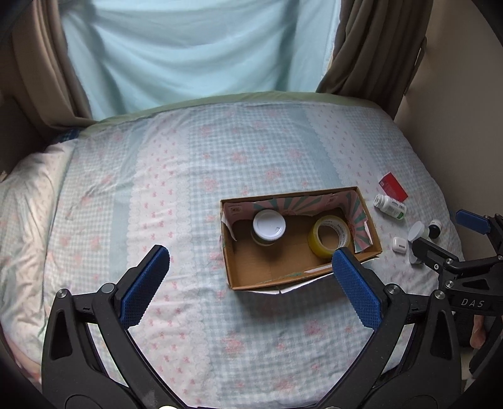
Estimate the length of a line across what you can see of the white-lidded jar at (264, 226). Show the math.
Real size ≈ 6.8 cm
Edges: (252, 224), (284, 231)
Size in pixels = √((284 − 252)² + (231 − 224)²) = 33 px
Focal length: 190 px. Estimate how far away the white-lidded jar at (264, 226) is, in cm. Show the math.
Depth = focal length × real size ÷ size in pixels = 190 × 6.8 ÷ 33 = 39.2 cm
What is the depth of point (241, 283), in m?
0.37
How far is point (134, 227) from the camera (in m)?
0.42
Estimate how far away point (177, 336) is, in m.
0.30
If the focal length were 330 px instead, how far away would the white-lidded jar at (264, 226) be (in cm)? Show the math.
Depth = focal length × real size ÷ size in pixels = 330 × 6.8 ÷ 33 = 68.0 cm
